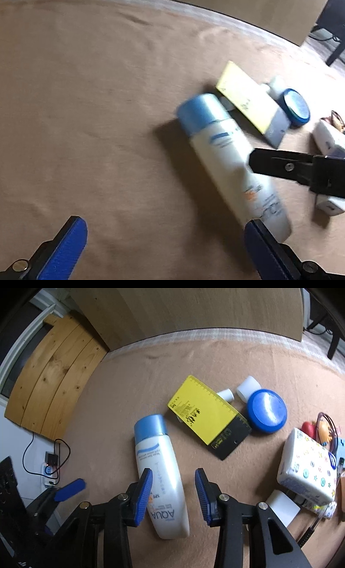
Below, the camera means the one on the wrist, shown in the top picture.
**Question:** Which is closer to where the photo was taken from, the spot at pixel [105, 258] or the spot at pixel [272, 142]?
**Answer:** The spot at pixel [105, 258].

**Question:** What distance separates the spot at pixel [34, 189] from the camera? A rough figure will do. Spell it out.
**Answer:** Fifteen centimetres.

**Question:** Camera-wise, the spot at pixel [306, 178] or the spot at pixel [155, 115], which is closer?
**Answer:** The spot at pixel [306, 178].

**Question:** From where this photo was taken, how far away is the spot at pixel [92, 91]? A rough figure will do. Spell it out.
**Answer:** Twenty centimetres.

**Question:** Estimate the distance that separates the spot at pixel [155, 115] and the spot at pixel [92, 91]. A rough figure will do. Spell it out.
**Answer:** Seven centimetres.

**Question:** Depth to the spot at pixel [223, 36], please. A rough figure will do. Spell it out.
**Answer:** Thirty-one centimetres.

